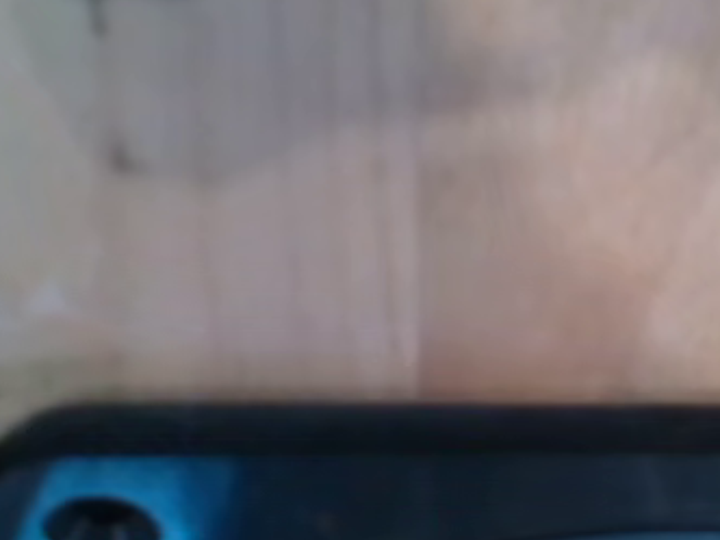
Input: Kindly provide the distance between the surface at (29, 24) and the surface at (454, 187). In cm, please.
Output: My estimate is 3.7 cm.
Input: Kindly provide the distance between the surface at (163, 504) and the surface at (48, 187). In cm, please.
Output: My estimate is 3.9 cm.
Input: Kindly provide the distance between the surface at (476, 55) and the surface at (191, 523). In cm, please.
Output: My estimate is 6.3 cm.
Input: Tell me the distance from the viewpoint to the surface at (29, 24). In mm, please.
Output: I'd estimate 105 mm.
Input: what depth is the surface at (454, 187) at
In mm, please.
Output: 115 mm.
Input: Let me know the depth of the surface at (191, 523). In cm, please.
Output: Close to 14.2 cm.
